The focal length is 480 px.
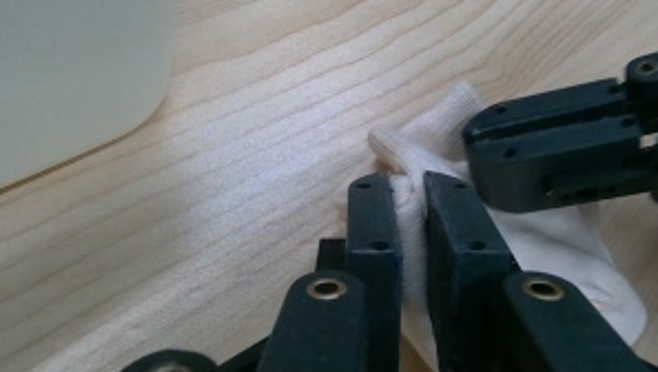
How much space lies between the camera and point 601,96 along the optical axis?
0.117 m

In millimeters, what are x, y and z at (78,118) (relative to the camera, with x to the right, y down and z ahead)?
(-59, -16, 116)

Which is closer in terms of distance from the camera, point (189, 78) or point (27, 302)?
point (27, 302)

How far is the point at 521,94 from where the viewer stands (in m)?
0.195

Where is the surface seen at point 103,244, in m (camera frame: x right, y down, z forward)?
(-0.056, 0.015, 0.124)

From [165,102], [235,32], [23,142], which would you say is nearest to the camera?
[23,142]

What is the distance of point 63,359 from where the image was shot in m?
0.109

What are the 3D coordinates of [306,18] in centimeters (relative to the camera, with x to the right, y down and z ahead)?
(-0.8, -6.3, 18.2)

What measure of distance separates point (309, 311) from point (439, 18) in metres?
0.171

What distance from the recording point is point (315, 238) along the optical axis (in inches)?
5.48

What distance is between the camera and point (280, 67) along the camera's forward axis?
0.167 m

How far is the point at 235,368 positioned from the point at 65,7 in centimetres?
6.9

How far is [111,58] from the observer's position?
107mm

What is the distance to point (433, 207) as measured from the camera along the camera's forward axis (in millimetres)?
93

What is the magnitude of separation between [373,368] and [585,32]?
0.222m

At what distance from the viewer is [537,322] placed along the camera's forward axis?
0.060 m

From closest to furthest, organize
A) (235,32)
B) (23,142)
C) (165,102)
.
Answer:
(23,142)
(165,102)
(235,32)

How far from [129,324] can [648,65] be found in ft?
0.475

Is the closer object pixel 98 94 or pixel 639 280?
pixel 98 94

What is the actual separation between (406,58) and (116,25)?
0.114m

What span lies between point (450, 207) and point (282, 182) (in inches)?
2.61

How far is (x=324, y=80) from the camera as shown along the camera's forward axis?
0.555ft

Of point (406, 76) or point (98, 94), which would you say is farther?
point (406, 76)
